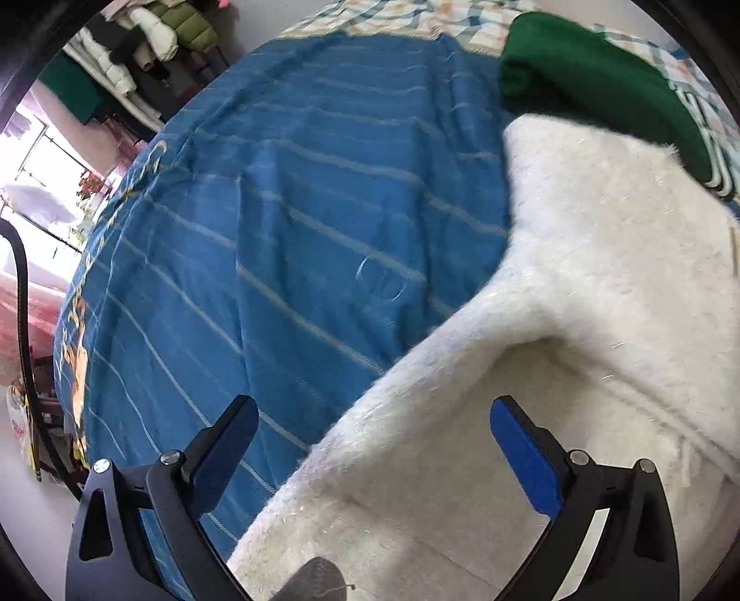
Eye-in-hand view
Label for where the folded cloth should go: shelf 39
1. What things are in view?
Gripper, bed, blue striped cover, fuzzy white cloth, folded green fabric, checked fabric, hanging clothes, window
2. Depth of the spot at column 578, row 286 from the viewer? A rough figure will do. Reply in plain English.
Roughly 13 cm.
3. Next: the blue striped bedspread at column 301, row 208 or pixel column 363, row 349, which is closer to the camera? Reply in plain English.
I'd say pixel column 363, row 349.
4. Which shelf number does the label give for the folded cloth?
The label gives shelf 39.
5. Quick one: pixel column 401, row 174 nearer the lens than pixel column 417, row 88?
Yes.
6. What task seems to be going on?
Handling or folding fabric on a bed
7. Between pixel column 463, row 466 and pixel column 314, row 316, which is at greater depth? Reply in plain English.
It's pixel column 314, row 316.
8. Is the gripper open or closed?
The gripper is open.
